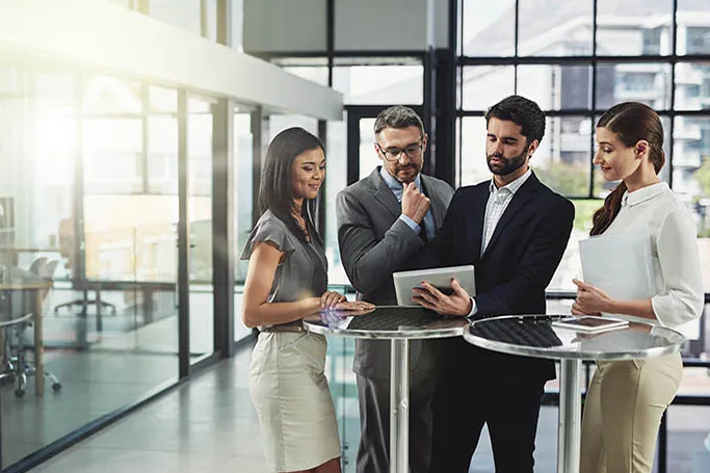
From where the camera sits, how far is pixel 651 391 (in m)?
2.54

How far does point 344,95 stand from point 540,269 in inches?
280

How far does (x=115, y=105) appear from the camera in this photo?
5.45 m

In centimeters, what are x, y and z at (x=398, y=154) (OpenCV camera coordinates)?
(14, -27, 290)

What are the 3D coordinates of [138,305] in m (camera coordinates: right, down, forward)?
(-1.40, 0.45, 5.82)

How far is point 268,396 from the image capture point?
2.66 m

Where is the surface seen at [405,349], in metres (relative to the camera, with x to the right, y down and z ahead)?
(0.15, 0.33, 2.58)

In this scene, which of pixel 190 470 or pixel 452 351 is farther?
pixel 190 470

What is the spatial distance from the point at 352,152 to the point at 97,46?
16.8 ft

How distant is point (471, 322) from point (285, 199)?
2.21 ft

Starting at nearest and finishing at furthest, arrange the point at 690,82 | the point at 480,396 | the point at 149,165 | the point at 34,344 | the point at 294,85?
the point at 480,396 → the point at 34,344 → the point at 149,165 → the point at 294,85 → the point at 690,82

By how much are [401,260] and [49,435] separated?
2817mm

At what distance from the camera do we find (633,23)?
31.7ft

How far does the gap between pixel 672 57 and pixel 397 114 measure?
759 cm

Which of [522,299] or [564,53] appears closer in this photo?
[522,299]

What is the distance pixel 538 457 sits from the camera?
9.38m

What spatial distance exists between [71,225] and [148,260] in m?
1.03

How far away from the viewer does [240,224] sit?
7.67 metres

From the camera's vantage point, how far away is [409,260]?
291 cm

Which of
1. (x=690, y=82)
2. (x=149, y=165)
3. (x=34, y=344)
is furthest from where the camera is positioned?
(x=690, y=82)

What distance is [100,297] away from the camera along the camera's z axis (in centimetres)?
530

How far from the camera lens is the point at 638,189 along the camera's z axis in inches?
104

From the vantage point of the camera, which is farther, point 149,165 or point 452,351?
point 149,165
